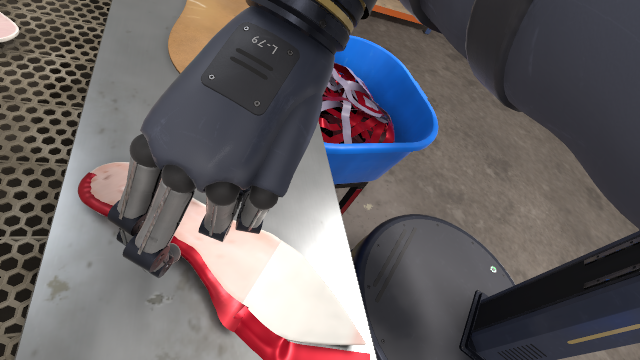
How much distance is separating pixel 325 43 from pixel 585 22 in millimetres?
122

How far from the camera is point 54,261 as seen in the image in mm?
233

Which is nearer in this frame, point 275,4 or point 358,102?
point 275,4

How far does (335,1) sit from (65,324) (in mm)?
248

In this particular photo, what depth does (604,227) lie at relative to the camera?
70.69 inches

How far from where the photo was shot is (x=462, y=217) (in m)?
1.454

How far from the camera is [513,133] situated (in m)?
2.040

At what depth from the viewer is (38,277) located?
224mm

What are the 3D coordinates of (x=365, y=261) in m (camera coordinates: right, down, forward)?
(0.113, 0.202, 0.846)

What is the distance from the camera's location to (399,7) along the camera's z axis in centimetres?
228.4

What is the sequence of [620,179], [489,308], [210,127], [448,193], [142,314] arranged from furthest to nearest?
[448,193] → [489,308] → [142,314] → [210,127] → [620,179]

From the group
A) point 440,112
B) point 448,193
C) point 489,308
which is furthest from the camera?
point 440,112

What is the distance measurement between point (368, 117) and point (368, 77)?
0.605ft

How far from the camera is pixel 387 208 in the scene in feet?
4.372

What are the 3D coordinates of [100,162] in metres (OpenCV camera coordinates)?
(-0.183, -0.015, 0.285)

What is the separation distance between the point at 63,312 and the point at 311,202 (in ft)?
0.674

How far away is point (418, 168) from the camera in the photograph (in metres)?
1.540

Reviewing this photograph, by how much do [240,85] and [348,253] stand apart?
0.671ft

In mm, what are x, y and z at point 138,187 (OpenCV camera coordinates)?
(-91, 4, 171)

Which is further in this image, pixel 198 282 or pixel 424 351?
pixel 424 351

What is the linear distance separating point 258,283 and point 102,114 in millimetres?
211

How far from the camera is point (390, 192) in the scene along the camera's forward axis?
1.389m

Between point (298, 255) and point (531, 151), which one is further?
point (531, 151)
